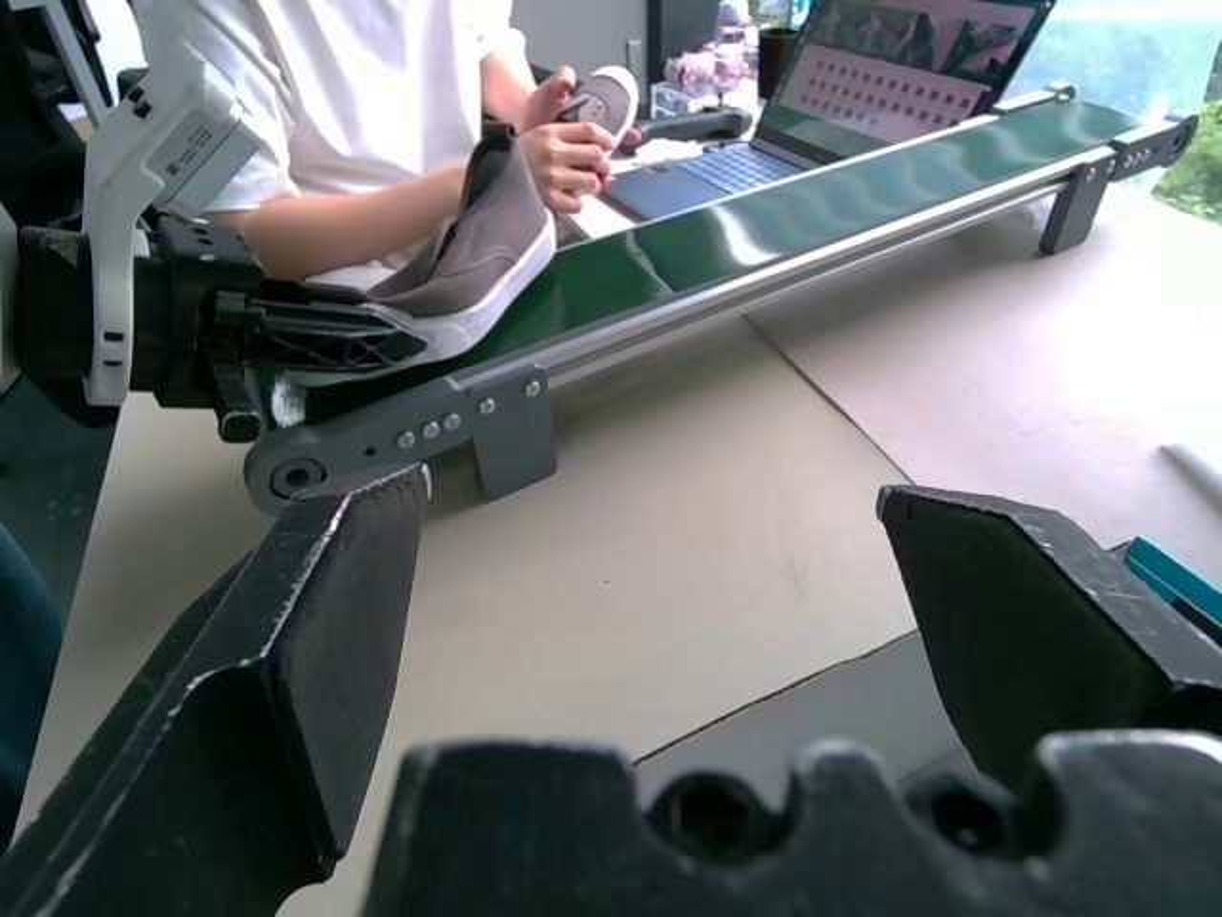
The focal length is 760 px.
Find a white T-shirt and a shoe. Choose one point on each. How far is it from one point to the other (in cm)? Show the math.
White T-shirt: pixel (358, 90), depth ≈ 74.5 cm
Shoe: pixel (604, 100), depth ≈ 73.0 cm
Offset across the image ≈ 24.6 cm
Depth offset = 74.5 - 73.0 = 1.5 cm
Distance = sqrt(offset across the image^2 + depth offset^2) = sqrt(24.6^2 + 1.5^2) = 24.6 cm
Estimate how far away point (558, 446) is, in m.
0.398
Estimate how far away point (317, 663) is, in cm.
6.6
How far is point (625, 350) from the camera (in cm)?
35.5
